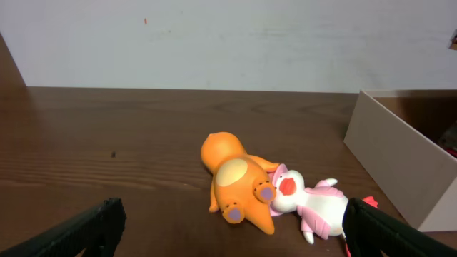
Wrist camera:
To slide the orange toy at (243, 192) horizontally in the image until it touches the white duck toy at (319, 203), which way does the orange toy at (243, 192) move, right or left?
Answer:
Right
If the orange toy at (243, 192) tows the white duck toy at (319, 203) behind it, which way is the pair heading in the image, right or left?
Answer:
Left
